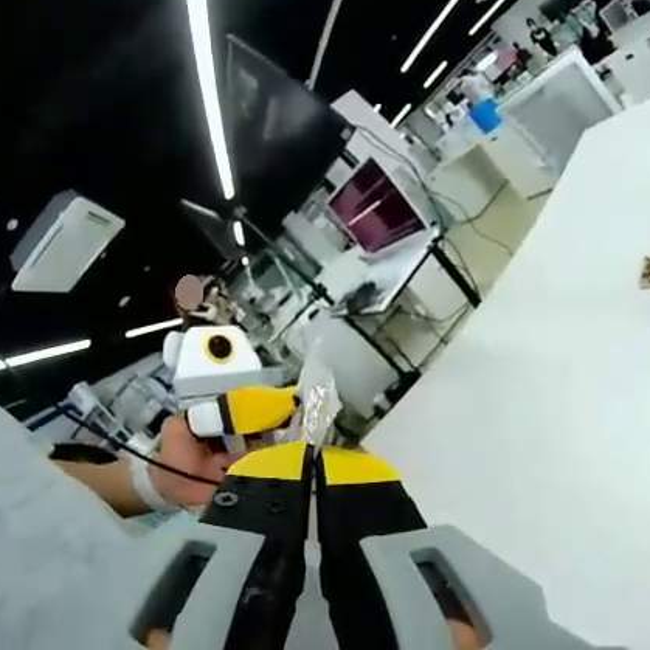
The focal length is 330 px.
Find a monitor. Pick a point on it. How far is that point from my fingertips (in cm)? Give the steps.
Where the fingertips would meet: pixel (334, 427), depth ~ 12.8 cm
Monitor: pixel (371, 207), depth ~ 83.8 cm
Ahead = object depth - fingertip depth = 83.8 - 12.8 = 71.0 cm
Right of the fingertips ~ 15.9 cm
Down from the fingertips ~ -28.4 cm
Total distance = sqrt(ahead**2 + right**2 + down**2) = sqrt(71.0**2 + 15.9**2 + (-28.4)**2) = 78.1 cm
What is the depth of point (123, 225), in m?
2.528
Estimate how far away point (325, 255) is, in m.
5.352
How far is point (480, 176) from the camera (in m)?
3.163
